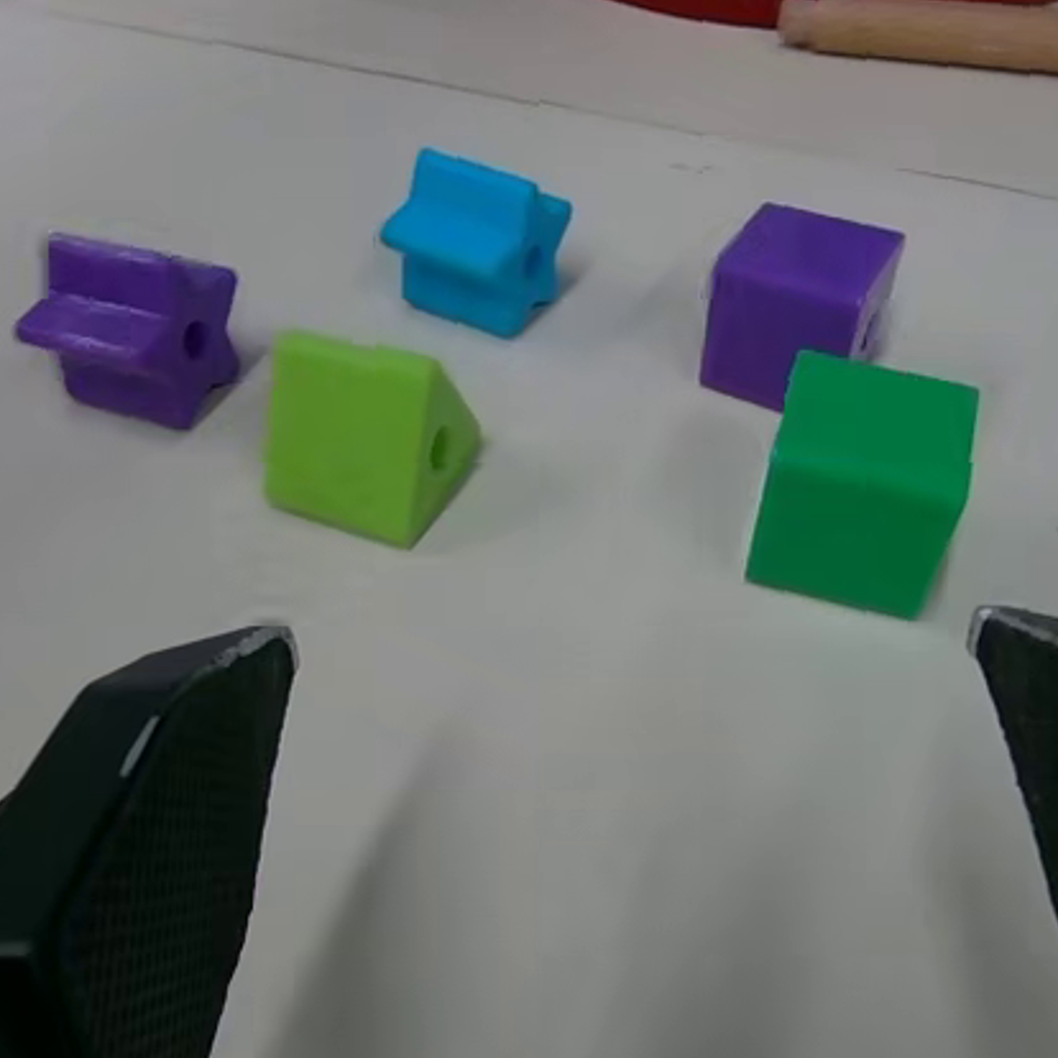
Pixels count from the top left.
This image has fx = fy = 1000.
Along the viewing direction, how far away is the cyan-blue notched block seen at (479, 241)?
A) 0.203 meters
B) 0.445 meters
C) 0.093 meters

A)

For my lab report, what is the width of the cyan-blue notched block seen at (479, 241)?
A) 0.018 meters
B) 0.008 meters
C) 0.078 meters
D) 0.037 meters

D)

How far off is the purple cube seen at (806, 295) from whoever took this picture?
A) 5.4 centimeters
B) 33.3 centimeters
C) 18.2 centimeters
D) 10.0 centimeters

C)

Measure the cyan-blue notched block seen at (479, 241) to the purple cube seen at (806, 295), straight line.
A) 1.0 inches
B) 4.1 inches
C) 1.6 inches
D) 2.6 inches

D)

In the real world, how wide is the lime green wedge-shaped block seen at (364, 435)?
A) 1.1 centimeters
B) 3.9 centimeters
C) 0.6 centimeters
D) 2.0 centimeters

B)

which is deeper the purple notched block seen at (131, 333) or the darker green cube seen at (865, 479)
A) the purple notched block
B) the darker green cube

A)

